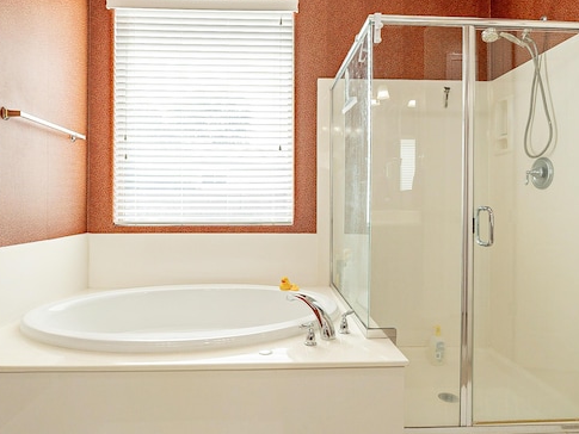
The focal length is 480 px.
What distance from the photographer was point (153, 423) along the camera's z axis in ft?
4.91

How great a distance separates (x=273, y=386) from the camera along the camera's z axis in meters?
1.52

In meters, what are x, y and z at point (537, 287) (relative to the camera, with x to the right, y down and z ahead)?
(1.02, 0.29, 2.00)

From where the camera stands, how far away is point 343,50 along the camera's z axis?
2.83m

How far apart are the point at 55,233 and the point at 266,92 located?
1380mm

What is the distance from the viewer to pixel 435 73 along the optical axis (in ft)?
6.61

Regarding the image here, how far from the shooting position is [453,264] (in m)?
1.94

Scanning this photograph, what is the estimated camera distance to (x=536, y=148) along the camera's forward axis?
1947 millimetres

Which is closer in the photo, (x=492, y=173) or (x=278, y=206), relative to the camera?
(x=492, y=173)

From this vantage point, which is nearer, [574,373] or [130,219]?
[574,373]

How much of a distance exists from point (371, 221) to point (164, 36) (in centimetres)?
172

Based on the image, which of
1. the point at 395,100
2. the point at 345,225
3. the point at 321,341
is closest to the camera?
the point at 321,341

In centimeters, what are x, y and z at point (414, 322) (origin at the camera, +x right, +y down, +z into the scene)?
(52, 44, 202)

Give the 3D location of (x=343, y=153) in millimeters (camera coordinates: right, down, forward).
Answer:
(279, -333, 2496)

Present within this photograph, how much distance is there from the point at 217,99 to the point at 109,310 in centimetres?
131

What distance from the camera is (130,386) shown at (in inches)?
58.7

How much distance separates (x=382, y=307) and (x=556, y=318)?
71 centimetres

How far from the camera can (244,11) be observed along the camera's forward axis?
2.77m

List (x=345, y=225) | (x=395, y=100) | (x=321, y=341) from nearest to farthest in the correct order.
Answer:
(x=321, y=341)
(x=395, y=100)
(x=345, y=225)

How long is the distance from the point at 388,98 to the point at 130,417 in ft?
5.01

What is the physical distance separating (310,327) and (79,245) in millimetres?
1584

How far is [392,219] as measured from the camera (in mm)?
2030
